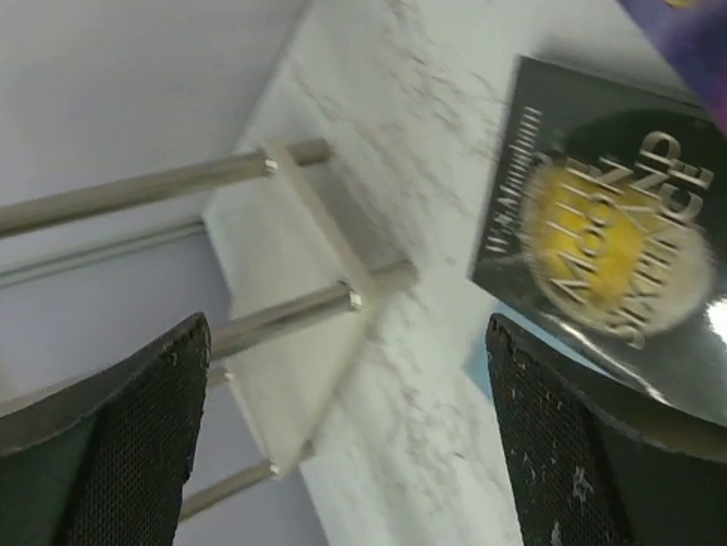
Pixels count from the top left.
- Report the point-to-point distance between the black book at (626, 258) and the shelf legs at (289, 314). Use cm. Use a full sentence.
- Going straight from the black book at (626, 258) to the shelf legs at (289, 314) covers 24.9 centimetres.
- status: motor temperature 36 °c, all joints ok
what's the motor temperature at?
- the motor temperature is 36 °c.
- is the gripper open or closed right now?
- it's open
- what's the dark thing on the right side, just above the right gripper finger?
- a book
- how far away is the spot at (228, 65) from the camera in this shot
Use cm. Use a full sentence.
- From the lens, the spot at (228, 65) is about 59.7 centimetres away.
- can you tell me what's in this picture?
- a gripper's two dark fingers are over a white marbled surface, with a rack of metal bars and white panels on the left and a dark copy of the moon and sixpence on the right.
